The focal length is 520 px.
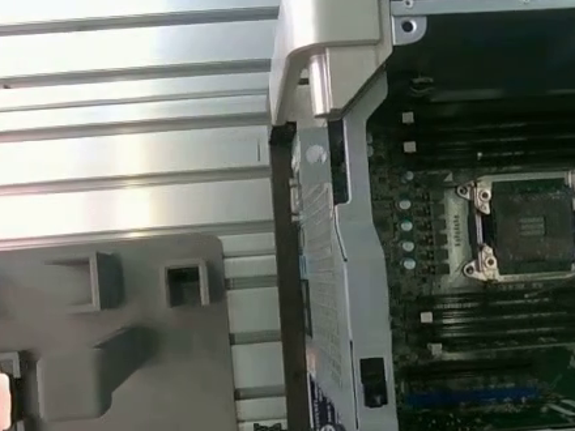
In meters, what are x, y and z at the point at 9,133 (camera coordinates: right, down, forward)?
(-0.204, -0.060, 0.369)

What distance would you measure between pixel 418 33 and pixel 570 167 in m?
0.217

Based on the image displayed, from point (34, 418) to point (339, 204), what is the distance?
0.893 feet

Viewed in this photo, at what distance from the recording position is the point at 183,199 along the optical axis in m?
0.375

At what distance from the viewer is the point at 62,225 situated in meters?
0.364

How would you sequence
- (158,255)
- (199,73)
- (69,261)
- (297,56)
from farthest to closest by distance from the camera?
(199,73), (158,255), (69,261), (297,56)

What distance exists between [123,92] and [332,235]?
0.228m

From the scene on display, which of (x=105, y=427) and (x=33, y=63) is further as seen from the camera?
(x=33, y=63)

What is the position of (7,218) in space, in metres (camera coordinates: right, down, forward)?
(-0.203, 0.002, 0.361)

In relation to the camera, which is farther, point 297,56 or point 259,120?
point 259,120

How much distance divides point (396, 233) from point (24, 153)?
10.79 inches

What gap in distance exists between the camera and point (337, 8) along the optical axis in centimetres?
21.9

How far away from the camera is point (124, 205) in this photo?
1.214ft

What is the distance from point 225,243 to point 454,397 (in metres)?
0.193

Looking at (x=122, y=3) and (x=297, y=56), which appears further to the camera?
(x=122, y=3)

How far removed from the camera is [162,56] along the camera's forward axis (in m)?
0.385

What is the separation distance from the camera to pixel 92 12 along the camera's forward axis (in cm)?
38.4

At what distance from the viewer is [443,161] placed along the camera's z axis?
0.375 meters

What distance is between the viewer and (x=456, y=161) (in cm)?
37.5

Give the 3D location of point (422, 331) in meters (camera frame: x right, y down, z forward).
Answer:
(0.093, 0.080, 0.358)

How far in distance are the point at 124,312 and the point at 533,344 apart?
288 mm

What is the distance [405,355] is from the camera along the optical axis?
0.357 m

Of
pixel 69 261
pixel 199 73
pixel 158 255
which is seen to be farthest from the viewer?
pixel 199 73
